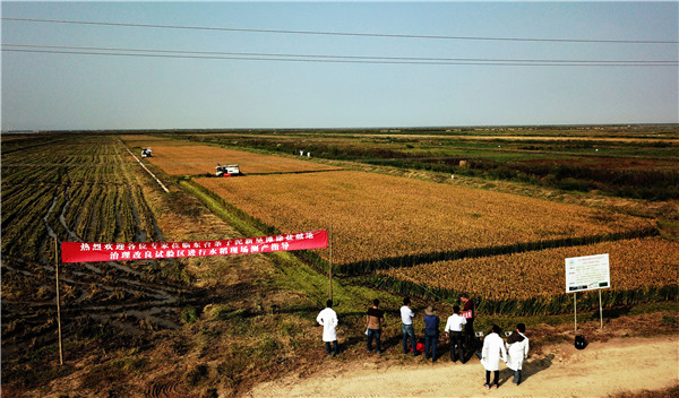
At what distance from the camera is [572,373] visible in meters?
11.0

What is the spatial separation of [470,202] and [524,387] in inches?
970

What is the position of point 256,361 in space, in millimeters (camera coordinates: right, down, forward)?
(-2128, 4155, 11648)

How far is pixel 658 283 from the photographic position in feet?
54.0

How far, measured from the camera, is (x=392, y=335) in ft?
43.5

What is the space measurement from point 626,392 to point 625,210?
2737cm

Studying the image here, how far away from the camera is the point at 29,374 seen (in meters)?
10.9

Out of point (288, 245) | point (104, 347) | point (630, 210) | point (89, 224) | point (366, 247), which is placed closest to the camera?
point (104, 347)

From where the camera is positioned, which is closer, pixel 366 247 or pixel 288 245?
pixel 288 245

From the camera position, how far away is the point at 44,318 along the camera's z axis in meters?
14.3

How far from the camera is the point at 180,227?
2677 centimetres

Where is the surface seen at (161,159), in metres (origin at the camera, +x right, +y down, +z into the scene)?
(-30.19, -6.61, 77.12)

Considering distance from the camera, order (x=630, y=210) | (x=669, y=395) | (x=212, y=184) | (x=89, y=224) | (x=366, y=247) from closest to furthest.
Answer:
(x=669, y=395) < (x=366, y=247) < (x=89, y=224) < (x=630, y=210) < (x=212, y=184)

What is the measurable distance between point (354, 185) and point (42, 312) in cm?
3135

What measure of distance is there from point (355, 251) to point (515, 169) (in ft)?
126

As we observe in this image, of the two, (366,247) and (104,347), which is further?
(366,247)

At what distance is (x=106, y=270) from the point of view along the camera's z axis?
1912cm

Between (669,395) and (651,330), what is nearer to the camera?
(669,395)

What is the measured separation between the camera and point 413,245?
824 inches

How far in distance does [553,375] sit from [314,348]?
604cm

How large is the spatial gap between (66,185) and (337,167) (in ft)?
108

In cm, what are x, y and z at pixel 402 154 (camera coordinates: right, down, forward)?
(1067, -759, 7731)

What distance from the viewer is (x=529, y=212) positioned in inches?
1195
